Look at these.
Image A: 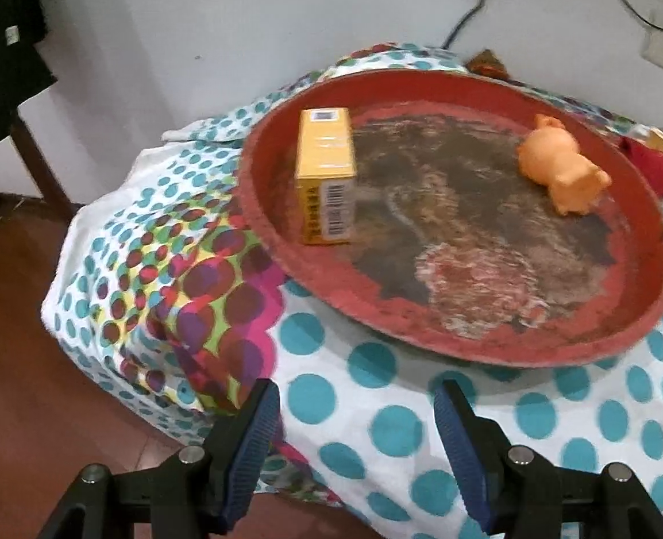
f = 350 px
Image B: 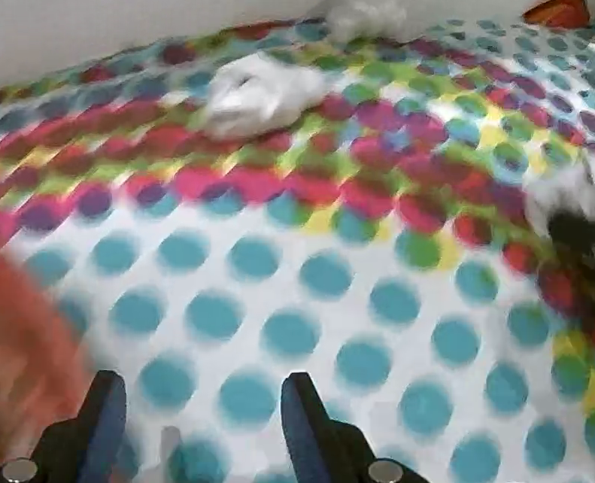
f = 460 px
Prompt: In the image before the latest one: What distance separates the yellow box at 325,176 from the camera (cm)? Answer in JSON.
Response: {"answer_cm": 17.7}

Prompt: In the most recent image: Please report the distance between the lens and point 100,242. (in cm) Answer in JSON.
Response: {"answer_cm": 21.6}

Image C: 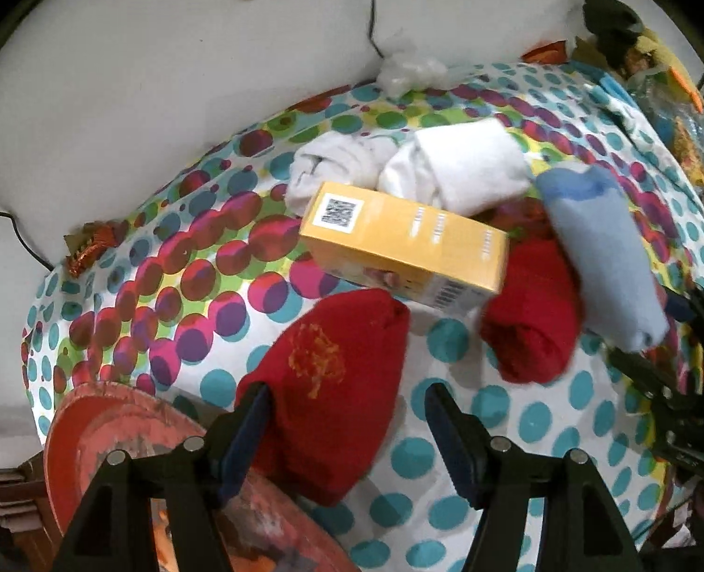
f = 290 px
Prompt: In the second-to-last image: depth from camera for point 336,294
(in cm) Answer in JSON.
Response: {"answer_cm": 20.9}

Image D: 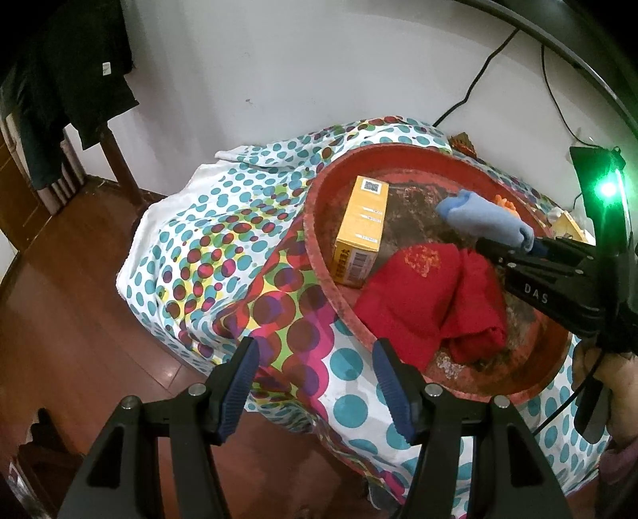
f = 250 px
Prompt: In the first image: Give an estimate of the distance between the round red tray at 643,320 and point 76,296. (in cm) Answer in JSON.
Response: {"answer_cm": 53.1}

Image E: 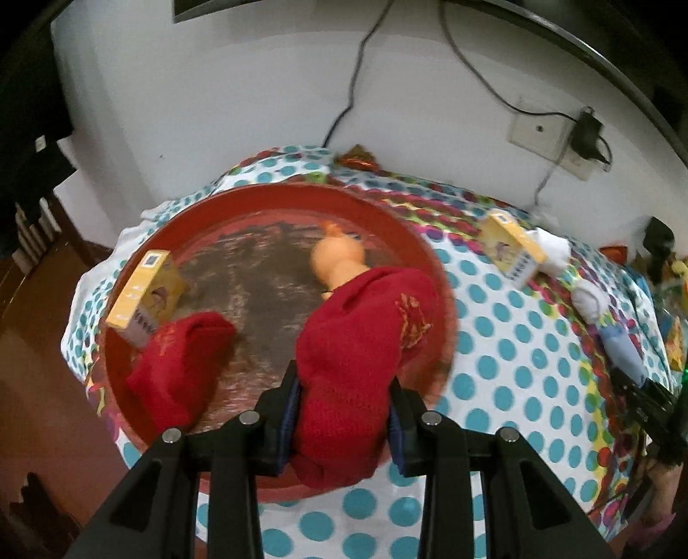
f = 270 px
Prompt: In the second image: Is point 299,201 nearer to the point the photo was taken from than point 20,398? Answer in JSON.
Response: {"answer": false}

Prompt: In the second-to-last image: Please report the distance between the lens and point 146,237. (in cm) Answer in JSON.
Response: {"answer_cm": 39.0}

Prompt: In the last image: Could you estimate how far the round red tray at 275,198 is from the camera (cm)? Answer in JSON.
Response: {"answer_cm": 30.9}

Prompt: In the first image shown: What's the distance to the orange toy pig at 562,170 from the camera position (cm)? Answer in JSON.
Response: {"answer_cm": 20.4}

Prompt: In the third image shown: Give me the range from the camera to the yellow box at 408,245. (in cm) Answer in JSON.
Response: {"answer_cm": 11.2}

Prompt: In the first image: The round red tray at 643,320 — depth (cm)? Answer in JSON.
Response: {"answer_cm": 12.4}

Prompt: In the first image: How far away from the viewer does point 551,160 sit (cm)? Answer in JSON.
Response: {"answer_cm": 21.7}

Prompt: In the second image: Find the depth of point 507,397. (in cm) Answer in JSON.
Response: {"answer_cm": 18.4}

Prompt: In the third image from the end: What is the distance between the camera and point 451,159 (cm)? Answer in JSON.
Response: {"answer_cm": 12.3}

